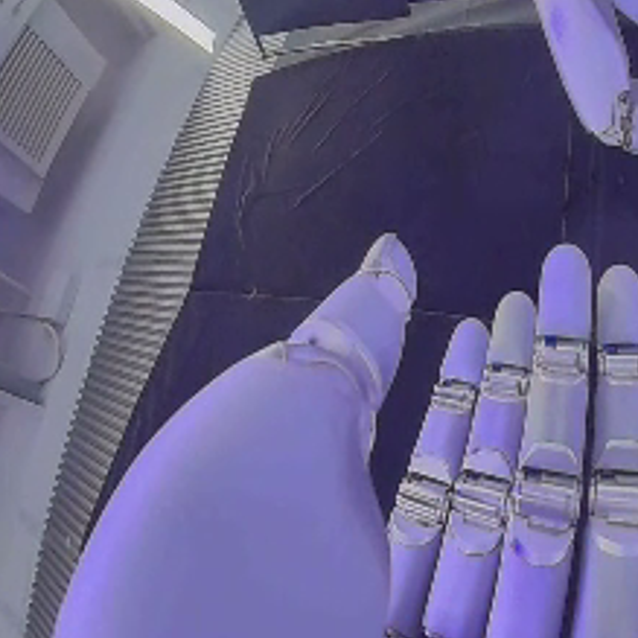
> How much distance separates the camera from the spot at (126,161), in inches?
71.5 inches.
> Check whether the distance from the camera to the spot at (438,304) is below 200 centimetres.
Yep.
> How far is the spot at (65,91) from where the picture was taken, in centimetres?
181.1 centimetres.
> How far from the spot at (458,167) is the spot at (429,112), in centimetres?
19.3 centimetres.
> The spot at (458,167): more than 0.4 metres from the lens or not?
Yep.
